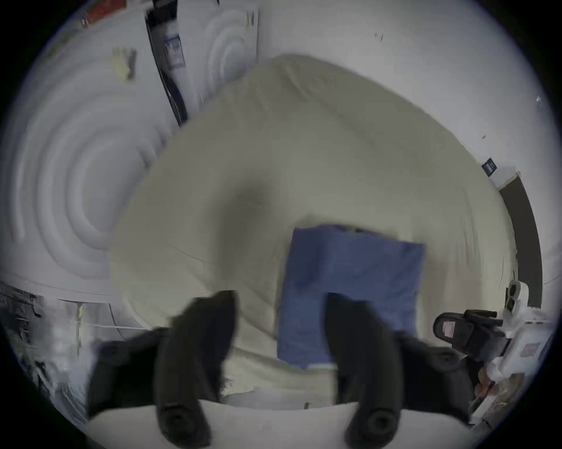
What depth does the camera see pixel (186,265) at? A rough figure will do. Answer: That's 0.21 metres.
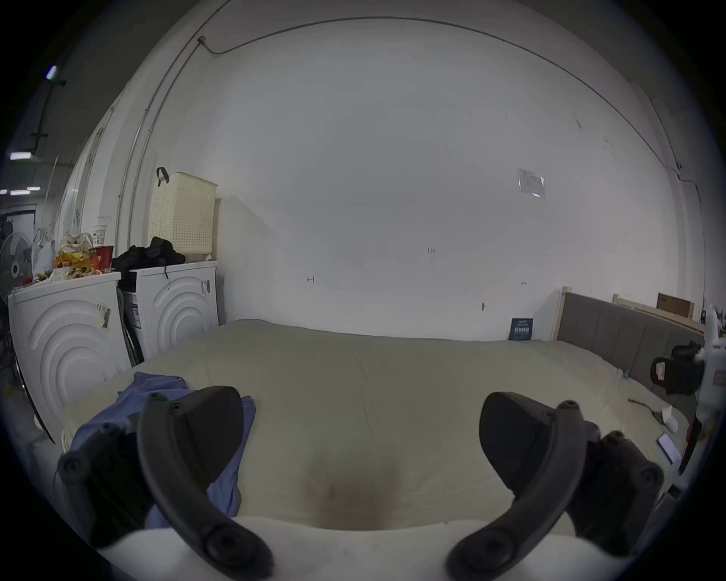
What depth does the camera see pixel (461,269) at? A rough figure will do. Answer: That's 1.08 metres.
